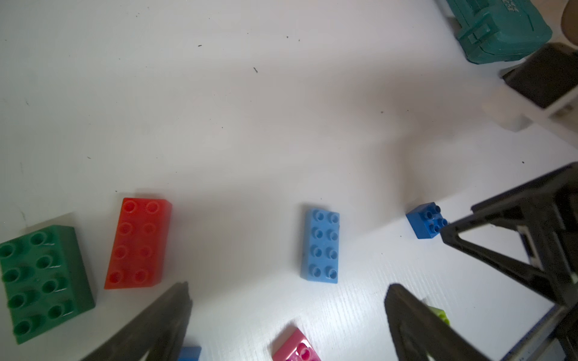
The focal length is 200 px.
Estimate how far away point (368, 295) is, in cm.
21.4
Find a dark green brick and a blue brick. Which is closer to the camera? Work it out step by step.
Dark green brick: pixel (53, 273), depth ~ 14.1 cm
Blue brick: pixel (320, 269), depth ~ 18.5 cm
Comparison: 14.1 < 18.5
Answer: dark green brick
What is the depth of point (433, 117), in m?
0.317
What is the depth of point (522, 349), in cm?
24.4
